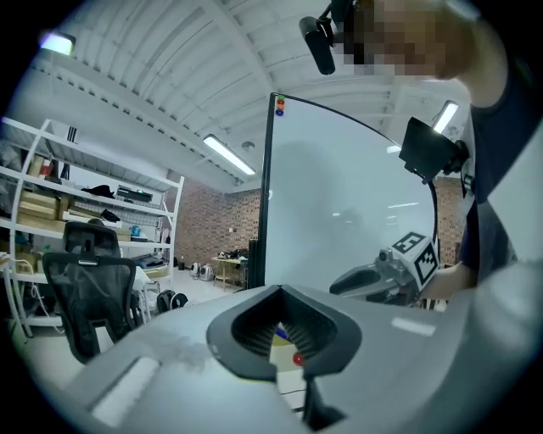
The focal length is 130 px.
Q: What's the camera's distance to the point at (x=186, y=270)?
(A) 5.52 metres
(B) 14.12 metres
(C) 8.83 metres
(D) 3.45 metres
A: D
Q: Please tell me the depth of the point at (x=293, y=168) as seen from the camera.
(A) 0.18 metres
(B) 0.34 metres
A: B
Q: Which one is deeper in the image, the point at (x=176, y=251) or the point at (x=221, y=291)?
(A) the point at (x=176, y=251)
(B) the point at (x=221, y=291)
A: A
Q: Find which of the point at (x=236, y=129) and the point at (x=271, y=231) lies farther from the camera.
(A) the point at (x=236, y=129)
(B) the point at (x=271, y=231)
A: A
Q: Depth estimate for the point at (x=209, y=278), please.
(A) 7.58 metres
(B) 4.84 metres
(C) 3.09 metres
A: C
Q: how far is it the point at (x=221, y=291) to the point at (x=236, y=129)
(A) 3.21 metres
(B) 7.04 metres
A: A
